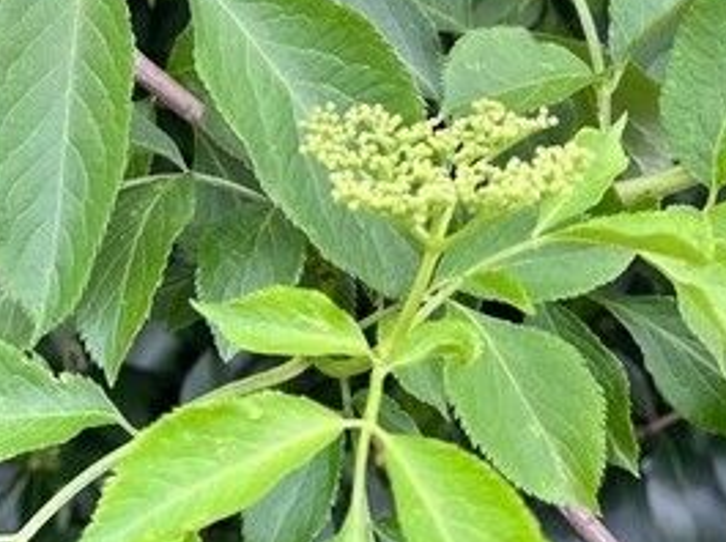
The depth of the green stem at <393, 351> is 46.5 cm.
Measured from the camera, the thin twig at <576, 521> is 51.5 cm away.
The green leaflet at <53, 124> lies at roughly 51.4 cm from the camera.
The direct distance between the green stem at <393, 351> and the green leaflet at <53, 124> works out to 8.2 cm.
The camera sees the point at <439, 176> at a depth of 46.5 cm.
Seen from the camera, the point at <554, 411> lies at a depth of 48.5 cm.
The straight-line distance between the thin twig at <576, 521> and the point at <439, 176> is 9.1 cm.
